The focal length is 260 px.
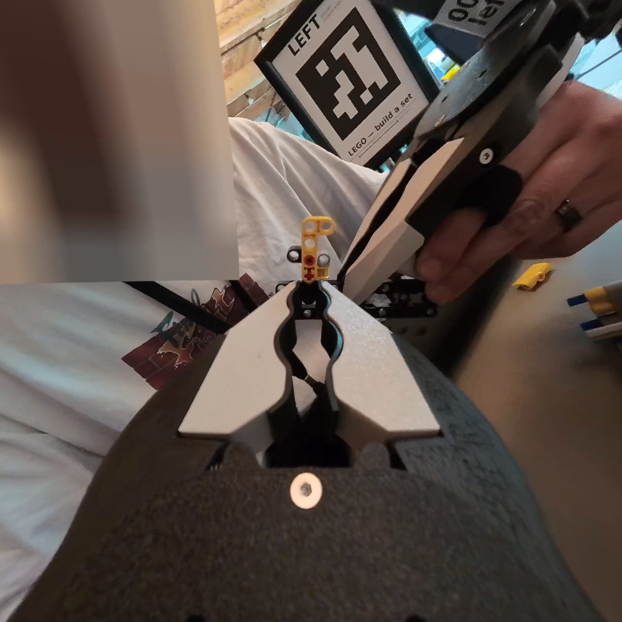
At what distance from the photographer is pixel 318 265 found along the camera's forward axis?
5.56 inches

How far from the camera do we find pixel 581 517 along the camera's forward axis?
10.9 centimetres

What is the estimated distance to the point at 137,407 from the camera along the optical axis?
0.832ft

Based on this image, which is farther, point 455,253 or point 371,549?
point 455,253

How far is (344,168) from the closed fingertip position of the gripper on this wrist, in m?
0.272

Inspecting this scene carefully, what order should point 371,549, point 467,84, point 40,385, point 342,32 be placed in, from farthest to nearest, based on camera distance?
point 342,32, point 40,385, point 467,84, point 371,549

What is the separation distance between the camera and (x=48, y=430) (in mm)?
222

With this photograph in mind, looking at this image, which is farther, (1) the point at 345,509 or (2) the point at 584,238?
(2) the point at 584,238

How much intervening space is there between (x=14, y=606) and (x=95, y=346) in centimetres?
19.2

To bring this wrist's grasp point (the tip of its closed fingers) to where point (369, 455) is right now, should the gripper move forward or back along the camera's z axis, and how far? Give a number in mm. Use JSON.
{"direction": "back", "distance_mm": 94}

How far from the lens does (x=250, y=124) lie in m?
0.335

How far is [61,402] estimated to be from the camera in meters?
0.224

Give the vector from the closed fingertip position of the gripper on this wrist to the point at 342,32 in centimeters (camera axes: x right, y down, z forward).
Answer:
(6.0, -50.9, 34.0)

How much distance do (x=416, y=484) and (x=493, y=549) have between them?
13mm

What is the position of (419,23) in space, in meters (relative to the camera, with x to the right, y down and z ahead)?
(1.501, -3.998, 3.625)

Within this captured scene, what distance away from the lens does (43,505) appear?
212mm

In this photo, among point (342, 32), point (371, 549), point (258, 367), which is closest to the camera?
point (371, 549)

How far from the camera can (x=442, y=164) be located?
11.6 centimetres

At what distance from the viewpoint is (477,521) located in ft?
0.149

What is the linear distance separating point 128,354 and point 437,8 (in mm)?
333

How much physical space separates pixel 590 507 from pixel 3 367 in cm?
38.0

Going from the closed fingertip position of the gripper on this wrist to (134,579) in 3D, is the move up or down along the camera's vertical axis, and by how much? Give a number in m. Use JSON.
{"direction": "down", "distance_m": 0.056}

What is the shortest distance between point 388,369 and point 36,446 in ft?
0.986

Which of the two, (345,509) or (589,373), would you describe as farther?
(589,373)

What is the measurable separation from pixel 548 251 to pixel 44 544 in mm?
415

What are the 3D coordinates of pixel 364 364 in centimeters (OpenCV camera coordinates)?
(1.7, 1.7, 8.3)

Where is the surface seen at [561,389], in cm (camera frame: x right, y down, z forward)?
(14.1, 4.4, 14.7)
